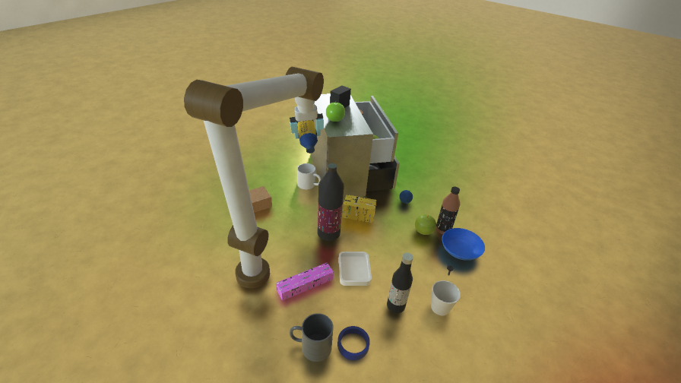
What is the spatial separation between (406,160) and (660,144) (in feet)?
4.953

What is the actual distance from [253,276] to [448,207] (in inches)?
28.90

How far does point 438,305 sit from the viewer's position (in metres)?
1.191

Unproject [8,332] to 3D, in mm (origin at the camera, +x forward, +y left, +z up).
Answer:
(1098, 941, -400)

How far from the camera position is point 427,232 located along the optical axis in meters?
1.467

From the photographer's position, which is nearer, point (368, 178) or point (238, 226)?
point (238, 226)

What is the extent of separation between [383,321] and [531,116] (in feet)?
5.842

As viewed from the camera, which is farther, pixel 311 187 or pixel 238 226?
pixel 311 187

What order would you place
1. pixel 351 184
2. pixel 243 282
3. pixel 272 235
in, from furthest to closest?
pixel 351 184 > pixel 272 235 > pixel 243 282

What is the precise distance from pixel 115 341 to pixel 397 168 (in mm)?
1153

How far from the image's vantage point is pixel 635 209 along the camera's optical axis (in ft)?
5.592

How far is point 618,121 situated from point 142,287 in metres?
2.697

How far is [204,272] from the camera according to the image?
1.302 metres

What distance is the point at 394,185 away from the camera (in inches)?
66.64

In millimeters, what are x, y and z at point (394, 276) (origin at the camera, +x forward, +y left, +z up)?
(1146, -161, -253)

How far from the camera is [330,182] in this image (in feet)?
4.259

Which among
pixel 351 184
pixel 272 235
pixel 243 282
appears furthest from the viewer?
pixel 351 184

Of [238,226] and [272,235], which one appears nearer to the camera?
[238,226]

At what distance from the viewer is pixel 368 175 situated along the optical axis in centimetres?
162.3

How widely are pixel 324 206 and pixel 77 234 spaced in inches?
35.61

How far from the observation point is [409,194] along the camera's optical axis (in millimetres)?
1612

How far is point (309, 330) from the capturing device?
111.8 cm

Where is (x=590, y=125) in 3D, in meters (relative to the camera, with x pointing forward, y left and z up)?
(2.311, -1.490, 0.392)
